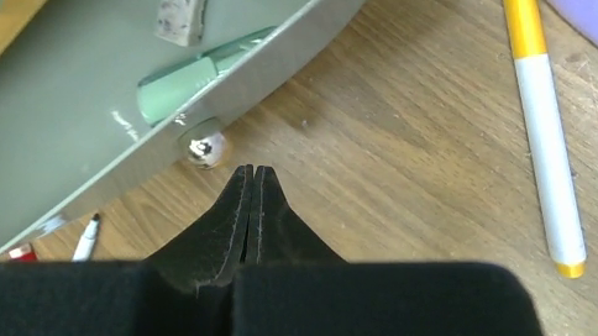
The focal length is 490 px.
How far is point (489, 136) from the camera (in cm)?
21.3
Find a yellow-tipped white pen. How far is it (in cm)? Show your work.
Location: (528, 43)
Edge pixels: (528, 133), (561, 127)
Apparent size = √((561 - 528)² + (133 - 127)²) = 34 px
Physical size ≈ 1.3 cm
Depth = focal length · physical size / apparent size = 490 · 1.3 / 34 = 18.7 cm
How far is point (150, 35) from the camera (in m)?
0.25
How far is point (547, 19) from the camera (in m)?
0.20
